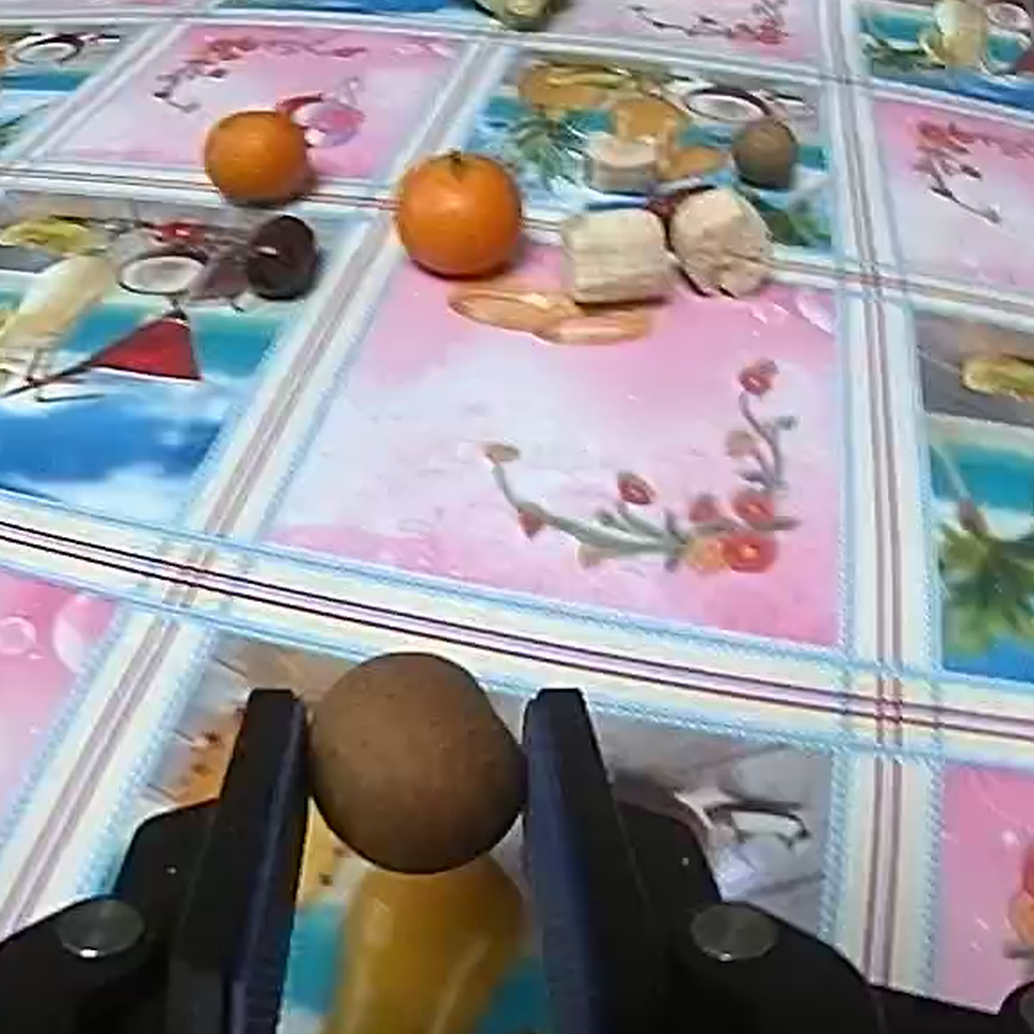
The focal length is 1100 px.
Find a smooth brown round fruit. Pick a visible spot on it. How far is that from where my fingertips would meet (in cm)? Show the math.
Where the fingertips would meet: pixel (414, 752), depth ≈ 12.9 cm
Smooth brown round fruit: pixel (413, 759), depth ≈ 10.5 cm
Ahead = object depth - fingertip depth = 10.5 - 12.9 = -2.4 cm
Right of the fingertips ≈ 0.0 cm
Down from the fingertips ≈ -0.6 cm
Total distance = sqrt(ahead^2 + right^2 + down^2) = sqrt((-2.4)^2 + 0.0^2 + (-0.6)^2) = 2.5 cm
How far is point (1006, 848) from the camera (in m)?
0.171
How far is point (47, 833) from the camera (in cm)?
18.2
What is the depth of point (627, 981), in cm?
7.0
